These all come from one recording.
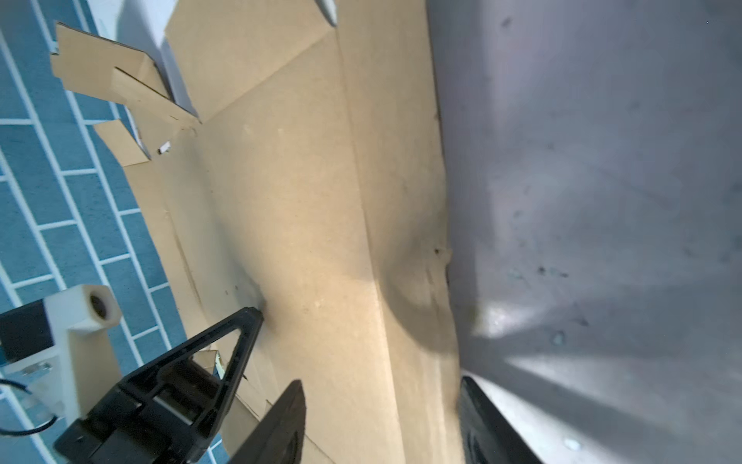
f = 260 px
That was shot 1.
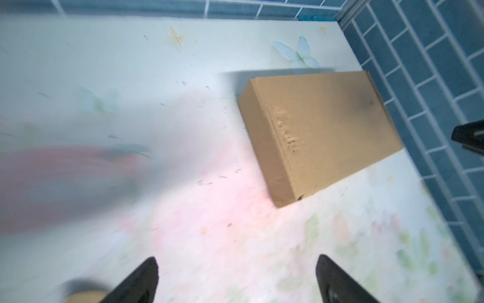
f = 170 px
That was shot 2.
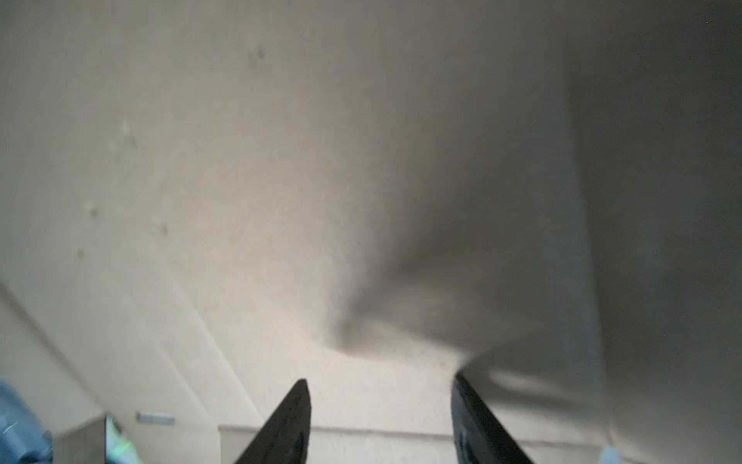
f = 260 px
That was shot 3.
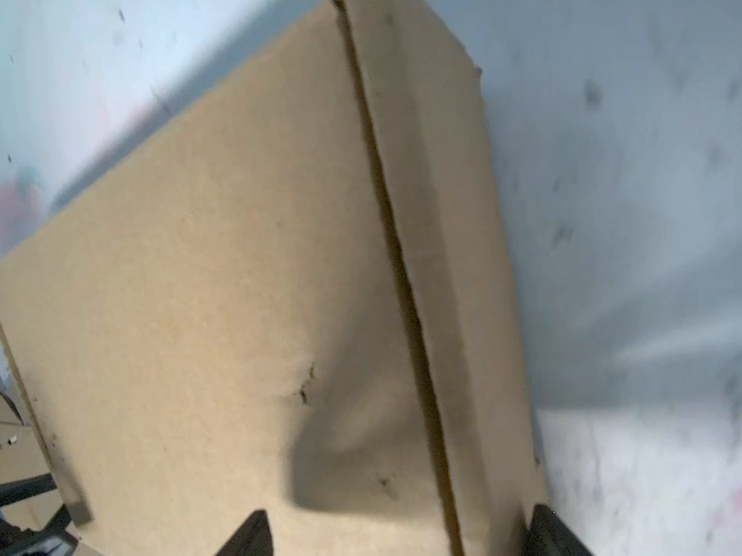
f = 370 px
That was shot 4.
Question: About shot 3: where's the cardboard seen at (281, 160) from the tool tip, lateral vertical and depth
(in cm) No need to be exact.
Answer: Go 3cm left, 7cm up and 2cm forward.

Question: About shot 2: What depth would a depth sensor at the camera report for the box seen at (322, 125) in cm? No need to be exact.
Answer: Around 25cm.

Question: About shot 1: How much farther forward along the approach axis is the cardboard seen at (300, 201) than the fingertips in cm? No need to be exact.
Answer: 7cm along the approach axis.

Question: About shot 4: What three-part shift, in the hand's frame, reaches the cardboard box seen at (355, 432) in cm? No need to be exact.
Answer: To get to the cardboard box seen at (355, 432): 1cm left, 3cm up and 0cm forward.

